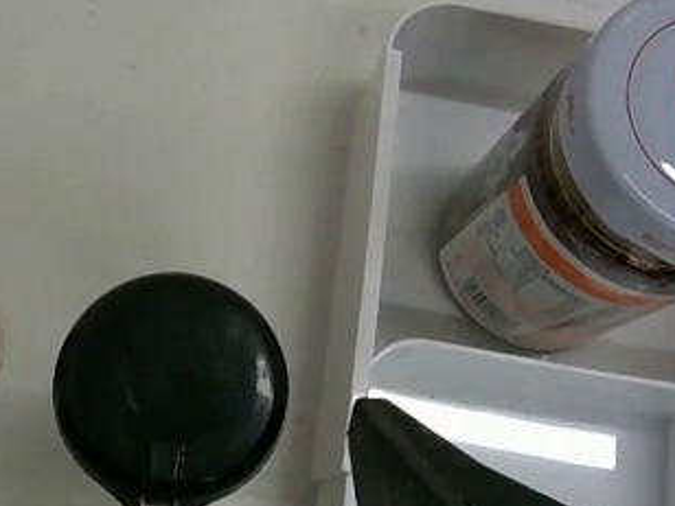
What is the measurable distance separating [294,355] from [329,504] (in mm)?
51

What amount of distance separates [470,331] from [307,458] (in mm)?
63

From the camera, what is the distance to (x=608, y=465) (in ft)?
0.86

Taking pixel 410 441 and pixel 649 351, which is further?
pixel 649 351

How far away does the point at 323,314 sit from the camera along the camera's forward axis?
10.30 inches

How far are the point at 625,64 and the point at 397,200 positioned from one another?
9.8 centimetres

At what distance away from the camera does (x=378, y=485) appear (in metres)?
0.13

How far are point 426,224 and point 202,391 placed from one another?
144 millimetres

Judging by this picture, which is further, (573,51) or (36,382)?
(573,51)

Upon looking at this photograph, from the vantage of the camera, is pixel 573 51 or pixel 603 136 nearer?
pixel 603 136

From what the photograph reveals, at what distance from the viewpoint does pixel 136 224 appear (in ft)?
0.85

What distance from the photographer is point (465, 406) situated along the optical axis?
25.8 cm

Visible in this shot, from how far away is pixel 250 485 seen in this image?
0.789 feet

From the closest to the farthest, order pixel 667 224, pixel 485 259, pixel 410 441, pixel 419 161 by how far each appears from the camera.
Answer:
pixel 410 441, pixel 667 224, pixel 485 259, pixel 419 161

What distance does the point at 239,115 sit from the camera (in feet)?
0.91

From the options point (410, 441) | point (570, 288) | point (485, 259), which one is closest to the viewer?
point (410, 441)

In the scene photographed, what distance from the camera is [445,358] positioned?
0.23m

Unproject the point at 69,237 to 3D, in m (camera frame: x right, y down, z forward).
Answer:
(-0.081, -0.005, 0.252)

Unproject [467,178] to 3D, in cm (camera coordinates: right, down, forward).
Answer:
(3.6, -2.1, 25.8)

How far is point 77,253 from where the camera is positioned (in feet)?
0.82

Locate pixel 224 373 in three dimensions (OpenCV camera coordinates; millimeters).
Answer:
(-19, 21, 145)

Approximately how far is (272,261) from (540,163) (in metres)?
0.09

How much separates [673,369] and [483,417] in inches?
2.48
